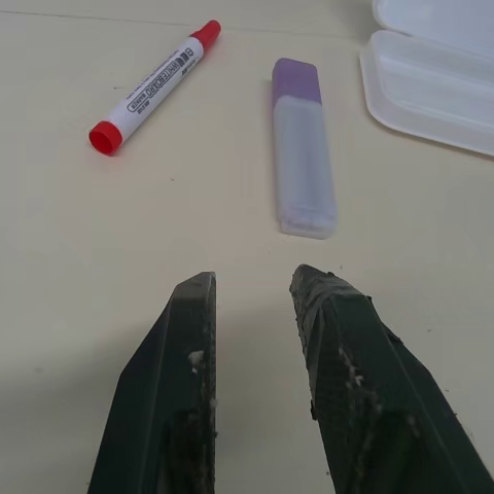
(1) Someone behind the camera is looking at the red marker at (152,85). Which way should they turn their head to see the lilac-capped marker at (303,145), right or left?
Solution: Right
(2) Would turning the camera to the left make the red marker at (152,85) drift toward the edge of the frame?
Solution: No
